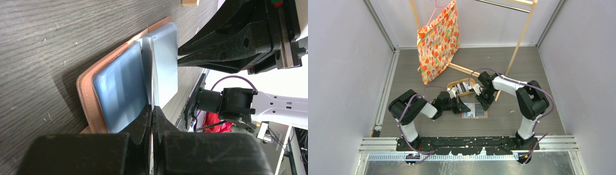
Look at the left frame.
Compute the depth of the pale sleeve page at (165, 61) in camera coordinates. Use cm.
~18 cm.

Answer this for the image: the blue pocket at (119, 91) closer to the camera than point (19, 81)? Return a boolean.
False

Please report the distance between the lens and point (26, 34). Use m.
~0.07 m.

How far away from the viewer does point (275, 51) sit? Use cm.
~11 cm.

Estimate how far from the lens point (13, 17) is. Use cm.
~7 cm.

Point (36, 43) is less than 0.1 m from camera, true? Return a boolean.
True

